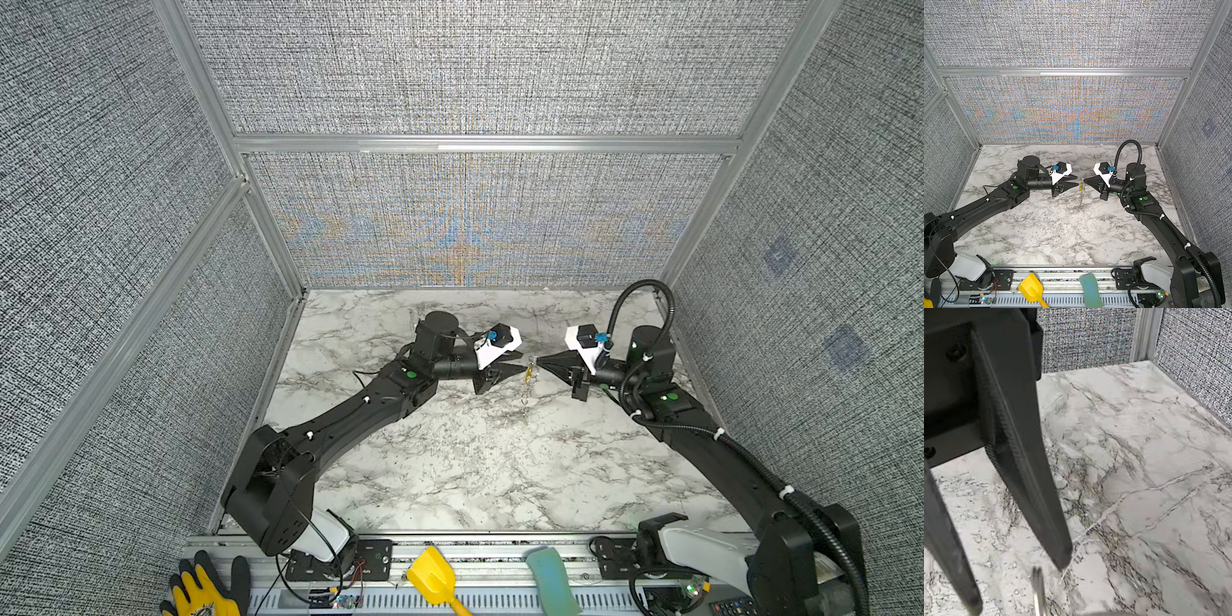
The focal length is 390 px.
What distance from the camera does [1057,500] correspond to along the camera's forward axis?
125 mm

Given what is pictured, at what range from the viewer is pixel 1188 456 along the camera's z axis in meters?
0.625

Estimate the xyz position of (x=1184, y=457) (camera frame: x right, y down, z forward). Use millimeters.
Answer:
(161, -10, 621)

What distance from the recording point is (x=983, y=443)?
18.1 centimetres

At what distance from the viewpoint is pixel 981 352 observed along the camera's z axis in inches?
5.19

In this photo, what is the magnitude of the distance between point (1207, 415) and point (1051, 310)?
0.371 meters

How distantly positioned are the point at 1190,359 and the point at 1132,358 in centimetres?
16.2

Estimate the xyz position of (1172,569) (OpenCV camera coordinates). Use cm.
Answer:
(10.4, 11.1, 46.2)

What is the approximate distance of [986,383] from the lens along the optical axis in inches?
5.45

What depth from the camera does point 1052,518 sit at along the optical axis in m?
0.123

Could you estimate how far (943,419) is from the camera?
0.166 metres

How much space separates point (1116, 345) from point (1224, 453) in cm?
39.0

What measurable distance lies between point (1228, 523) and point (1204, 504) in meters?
0.038

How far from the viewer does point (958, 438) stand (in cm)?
17.0

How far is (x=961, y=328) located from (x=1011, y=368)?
0.90 inches

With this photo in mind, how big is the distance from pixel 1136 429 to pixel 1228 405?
0.194 metres

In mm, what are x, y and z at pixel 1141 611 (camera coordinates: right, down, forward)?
(63, 141, 419)

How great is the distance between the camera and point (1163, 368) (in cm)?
87.4
